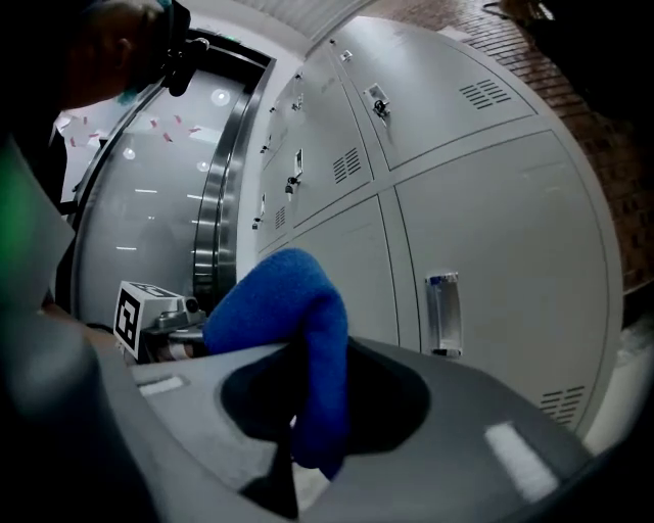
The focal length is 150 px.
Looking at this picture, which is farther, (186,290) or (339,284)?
(186,290)

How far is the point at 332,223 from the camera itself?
0.315m

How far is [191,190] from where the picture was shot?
2.040 ft

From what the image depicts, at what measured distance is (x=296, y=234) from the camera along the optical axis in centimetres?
41.4

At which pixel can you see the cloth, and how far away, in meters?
(296, 306), 0.083 meters

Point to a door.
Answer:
(489, 236)

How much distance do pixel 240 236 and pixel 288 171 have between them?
1.185ft

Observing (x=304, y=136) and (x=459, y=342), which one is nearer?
(x=459, y=342)

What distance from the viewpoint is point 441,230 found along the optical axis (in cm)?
17.0

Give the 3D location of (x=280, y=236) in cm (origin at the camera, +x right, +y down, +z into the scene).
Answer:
(-15.4, -7.8, 48.7)

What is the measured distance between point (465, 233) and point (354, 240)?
172mm

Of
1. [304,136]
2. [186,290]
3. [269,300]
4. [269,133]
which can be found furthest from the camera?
[269,133]

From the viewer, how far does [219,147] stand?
0.701 m

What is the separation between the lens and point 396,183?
21.7cm

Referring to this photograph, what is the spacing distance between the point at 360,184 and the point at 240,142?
91.4 centimetres

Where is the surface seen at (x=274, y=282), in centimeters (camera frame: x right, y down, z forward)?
(-3.0, 1.2, 8.5)

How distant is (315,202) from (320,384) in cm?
35.9

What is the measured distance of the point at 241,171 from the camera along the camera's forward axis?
0.687 meters

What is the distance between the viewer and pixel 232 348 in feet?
0.239
